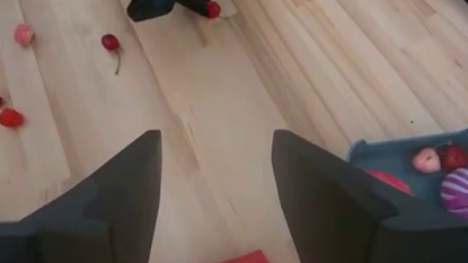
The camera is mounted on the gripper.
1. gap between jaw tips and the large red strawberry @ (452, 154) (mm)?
366mm.
